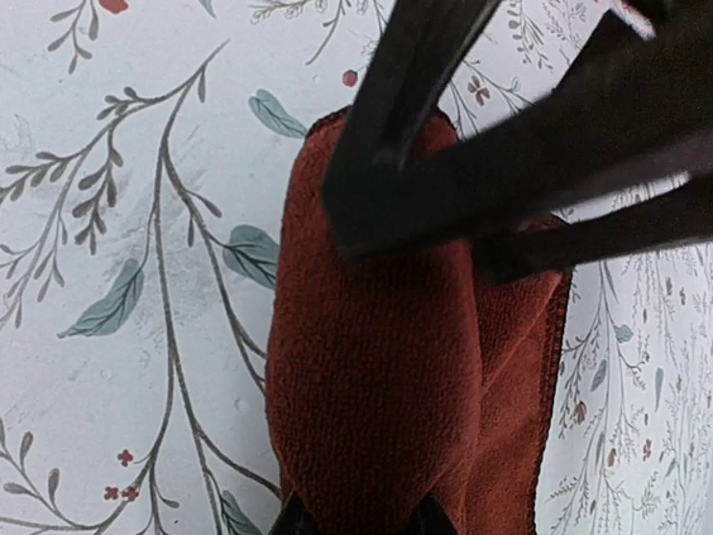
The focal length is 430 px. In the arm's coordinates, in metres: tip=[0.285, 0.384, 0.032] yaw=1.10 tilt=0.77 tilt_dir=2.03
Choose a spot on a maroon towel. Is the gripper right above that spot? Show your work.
Maroon towel: pixel (411, 367)
Going straight down, the gripper lands at: (316, 470)
Gap right in the picture ≈ -0.004 m
Gap up in the picture ≈ 0.033 m
Picture right, in the arm's axes = (cos(yaw), sin(yaw)) = (cos(1.10), sin(1.10)) = (0.454, 0.891)
Picture up, in the arm's axes = (-sin(yaw), cos(yaw)) = (-0.891, 0.454)
Move = gap right * picture right + gap up * picture up = -0.004 * (0.454, 0.891) + 0.033 * (-0.891, 0.454) = (-0.031, 0.011) m
Goal = tip + move = (0.285, 0.384) + (-0.031, 0.011) = (0.254, 0.395) m
Length of the move = sqrt((-0.031)^2 + 0.011^2) = 0.033 m
Lined up (within 0.02 m)? 0.033 >= 0.02, so no
